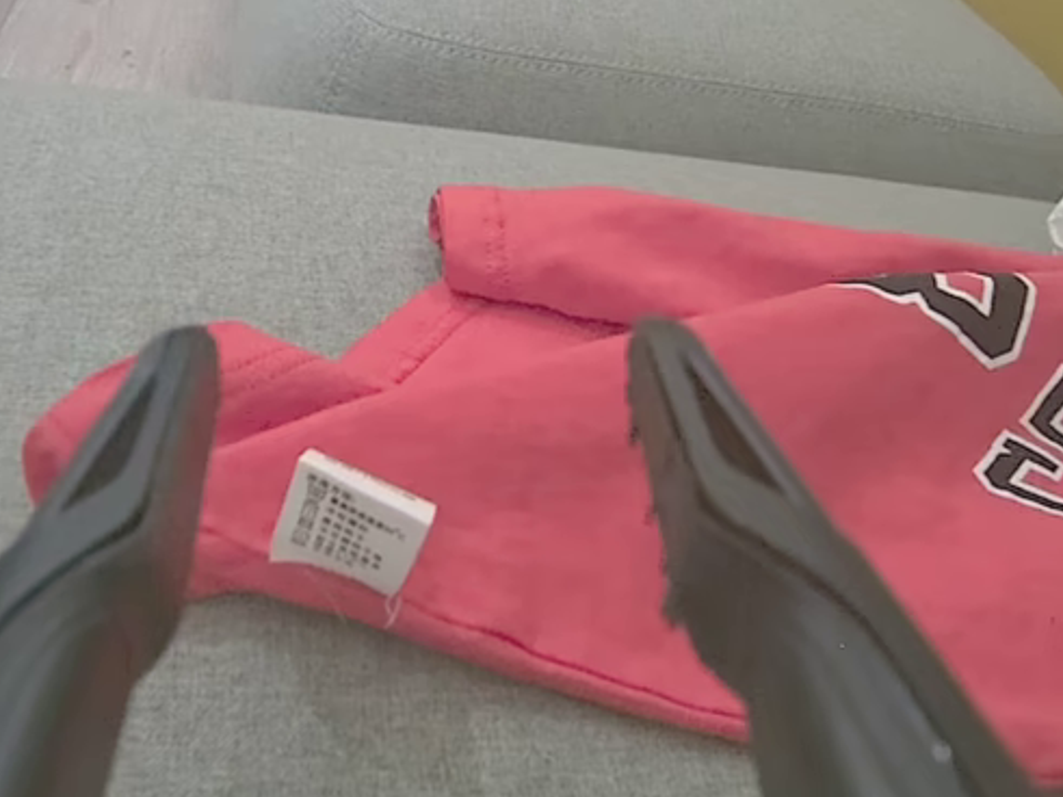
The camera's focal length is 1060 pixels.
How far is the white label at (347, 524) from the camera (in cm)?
19.0
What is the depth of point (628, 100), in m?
0.62
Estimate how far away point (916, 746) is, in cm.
6.2
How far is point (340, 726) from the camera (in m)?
0.19
